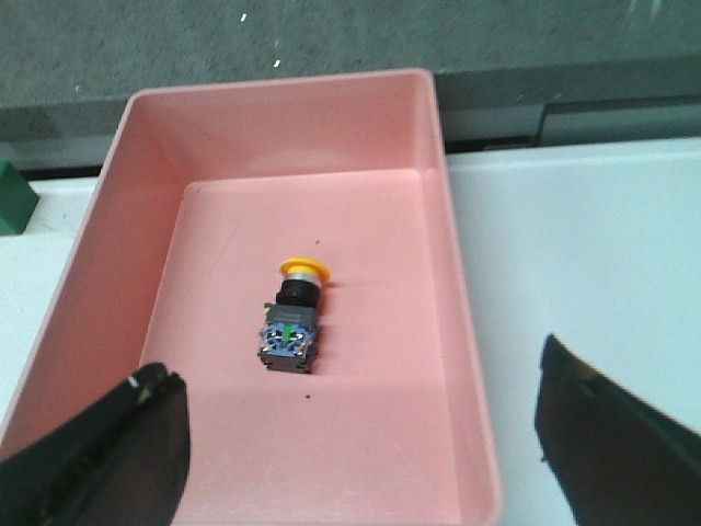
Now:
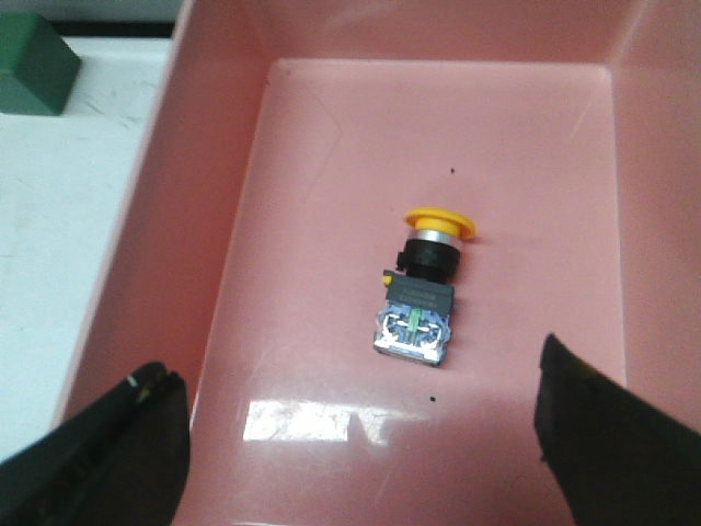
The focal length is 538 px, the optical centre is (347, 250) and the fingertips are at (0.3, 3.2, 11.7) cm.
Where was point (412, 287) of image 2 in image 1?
[284, 311]
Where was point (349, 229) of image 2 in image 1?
[244, 287]
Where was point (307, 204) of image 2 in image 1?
[212, 275]
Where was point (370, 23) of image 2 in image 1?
[254, 152]
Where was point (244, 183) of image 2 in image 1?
[165, 267]
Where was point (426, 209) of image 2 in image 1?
[292, 258]
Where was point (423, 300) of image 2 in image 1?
[291, 318]
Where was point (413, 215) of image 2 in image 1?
[284, 264]
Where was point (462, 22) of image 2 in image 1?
[315, 147]
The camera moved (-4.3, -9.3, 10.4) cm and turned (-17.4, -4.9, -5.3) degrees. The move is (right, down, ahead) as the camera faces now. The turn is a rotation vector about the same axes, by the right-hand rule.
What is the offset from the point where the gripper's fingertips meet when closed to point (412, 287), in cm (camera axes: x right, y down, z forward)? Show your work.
Same point in image 1: (284, 311)
Lens distortion: small
With the camera's turn undone = (284, 311) rotated by (17.4, 4.9, 5.3) degrees = (332, 142)
Shift in y = 142 - 287 = -145 px
Pixels from centre = 142 - 250 = -108 px
Depth = (focal length · move down - pixels from centre · move ahead) / shift = (538 · (-9.3) - (-108) · 10.4) / (-145) = (-5003.4 - (-1123.2)) / (-145) = -3880.2 / (-145) = 26.8 cm
Right of the camera = (x - centre x) · depth / focal length = (412 - 347) · 26.8 / 538 = 3.2 cm
Down from the camera = (y - centre y) · depth / focal length = (287 - 250) · 26.8 / 538 = 1.8 cm
Offset = (right, down, depth) - fingertips = (3.2, 1.8, 26.8) - (0.3, 3.2, 11.7) = (2.9, -1.4, 15.1) cm
Between the fingers? no
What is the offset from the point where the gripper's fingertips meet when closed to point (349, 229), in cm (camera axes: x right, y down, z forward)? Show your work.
Same point in image 1: (244, 287)
Lens distortion: small
With the camera's turn undone = (244, 287) rotated by (17.4, 4.9, 5.3) degrees = (294, 114)
Shift in y = 114 - 229 = -115 px
Pixels from centre = 114 - 250 = -136 px
Depth = (focal length · move down - pixels from centre · move ahead) / shift = (538 · (-9.3) - (-136) · 10.4) / (-115) = (-5003.4 - (-1414.4)) / (-115) = -3589 / (-115) = 31.2 cm
Right of the camera = (x - centre x) · depth / focal length = (349 - 347) · 31.2 / 538 = 0.1 cm
Down from the camera = (y - centre y) · depth / focal length = (229 - 250) · 31.2 / 538 = -1.2 cm
Offset = (right, down, depth) - fingertips = (0.1, -1.2, 31.2) - (0.3, 3.2, 11.7) = (-0.2, -4.4, 19.5) cm
Between the fingers? no
